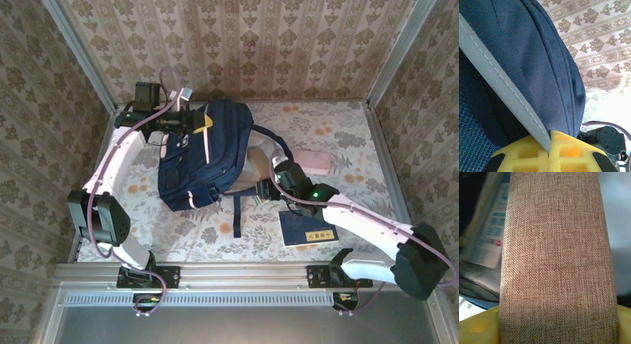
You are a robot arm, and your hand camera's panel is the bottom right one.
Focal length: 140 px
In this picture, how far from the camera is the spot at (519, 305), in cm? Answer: 6.8 cm.
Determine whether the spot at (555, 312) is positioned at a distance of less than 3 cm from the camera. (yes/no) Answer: No.
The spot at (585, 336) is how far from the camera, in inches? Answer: 2.4 in.
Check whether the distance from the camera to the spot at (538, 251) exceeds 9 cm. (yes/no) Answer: No.
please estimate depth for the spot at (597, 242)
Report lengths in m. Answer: 0.074 m.
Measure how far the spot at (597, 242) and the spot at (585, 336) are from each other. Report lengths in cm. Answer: 4.7 cm.
